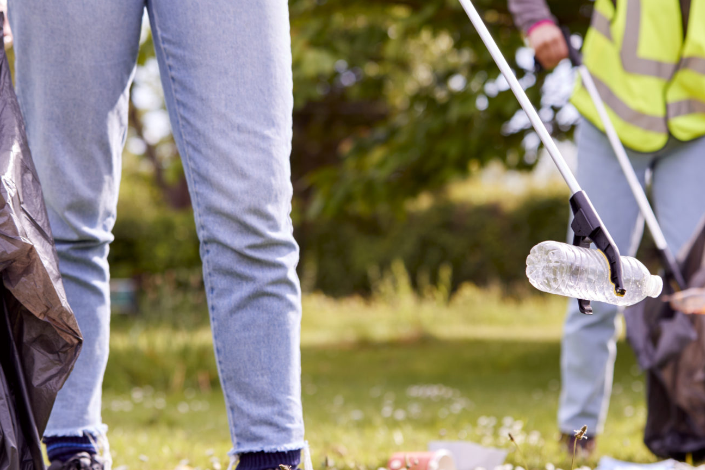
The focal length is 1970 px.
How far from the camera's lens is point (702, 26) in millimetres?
6559

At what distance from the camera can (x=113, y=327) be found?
1598cm

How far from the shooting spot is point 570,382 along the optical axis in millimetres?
6675

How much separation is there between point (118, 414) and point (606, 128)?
4.70 m

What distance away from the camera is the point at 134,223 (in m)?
34.0

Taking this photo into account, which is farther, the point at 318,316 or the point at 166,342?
the point at 318,316

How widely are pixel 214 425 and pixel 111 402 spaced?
2.84 meters

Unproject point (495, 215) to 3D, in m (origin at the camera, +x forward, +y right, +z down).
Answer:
(31.03, 2.26, -0.31)

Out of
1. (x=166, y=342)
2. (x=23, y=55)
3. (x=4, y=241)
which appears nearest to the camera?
(x=4, y=241)

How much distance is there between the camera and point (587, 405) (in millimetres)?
6602

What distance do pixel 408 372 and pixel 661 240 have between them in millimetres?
9704

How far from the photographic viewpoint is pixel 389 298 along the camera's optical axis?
943 inches

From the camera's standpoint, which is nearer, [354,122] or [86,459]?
[86,459]

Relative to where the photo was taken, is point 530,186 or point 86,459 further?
point 530,186

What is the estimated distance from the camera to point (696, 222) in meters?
6.44

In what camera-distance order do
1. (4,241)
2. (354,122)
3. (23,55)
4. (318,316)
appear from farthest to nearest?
(354,122)
(318,316)
(23,55)
(4,241)

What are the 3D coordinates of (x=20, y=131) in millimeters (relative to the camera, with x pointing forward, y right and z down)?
(3647, -616, -192)

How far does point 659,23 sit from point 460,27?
300 inches

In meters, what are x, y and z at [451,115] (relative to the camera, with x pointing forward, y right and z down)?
(13.60, 0.68, -0.83)

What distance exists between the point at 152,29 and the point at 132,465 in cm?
247

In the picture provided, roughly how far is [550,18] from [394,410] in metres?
3.77

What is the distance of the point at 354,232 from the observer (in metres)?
33.0

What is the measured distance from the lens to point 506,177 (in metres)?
35.6
